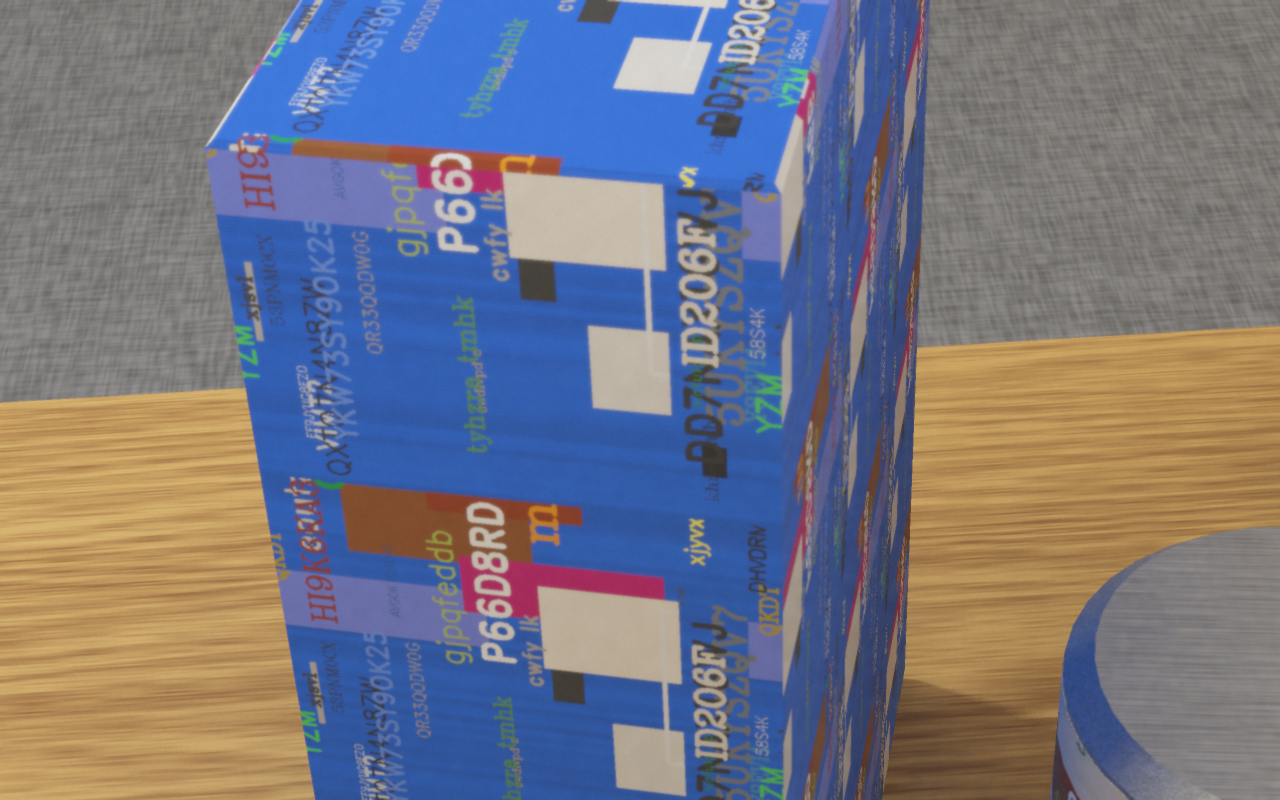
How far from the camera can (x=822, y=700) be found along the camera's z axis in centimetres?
34.9

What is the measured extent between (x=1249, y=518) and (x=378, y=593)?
0.960 feet

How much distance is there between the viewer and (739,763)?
310 millimetres

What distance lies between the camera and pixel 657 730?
31.0 cm

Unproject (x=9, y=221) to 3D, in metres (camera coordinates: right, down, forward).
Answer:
(-0.516, -0.146, 2.027)

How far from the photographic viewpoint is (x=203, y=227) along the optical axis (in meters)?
2.009

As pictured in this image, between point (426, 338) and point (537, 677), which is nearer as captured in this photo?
point (426, 338)

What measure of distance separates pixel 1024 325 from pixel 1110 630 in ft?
5.047

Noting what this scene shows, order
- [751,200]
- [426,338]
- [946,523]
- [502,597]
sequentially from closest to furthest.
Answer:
[751,200], [426,338], [502,597], [946,523]

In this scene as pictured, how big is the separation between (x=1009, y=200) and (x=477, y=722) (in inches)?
67.79

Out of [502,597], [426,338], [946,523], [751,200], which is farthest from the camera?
[946,523]

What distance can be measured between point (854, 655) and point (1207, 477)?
0.191 metres

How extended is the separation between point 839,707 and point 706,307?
0.123m

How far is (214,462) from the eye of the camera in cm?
57.5

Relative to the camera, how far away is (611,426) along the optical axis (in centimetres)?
28.1

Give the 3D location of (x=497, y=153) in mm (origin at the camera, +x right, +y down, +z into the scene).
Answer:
(-15, -26, 264)

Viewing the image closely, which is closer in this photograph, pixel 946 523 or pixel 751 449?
pixel 751 449

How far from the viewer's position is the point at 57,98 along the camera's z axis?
2.183 m

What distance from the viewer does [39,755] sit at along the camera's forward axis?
1.645 feet

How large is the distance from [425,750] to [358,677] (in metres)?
0.014

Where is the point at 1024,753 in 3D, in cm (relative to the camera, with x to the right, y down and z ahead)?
(7.6, 7.0, 49.2)

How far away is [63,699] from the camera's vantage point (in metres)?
0.514
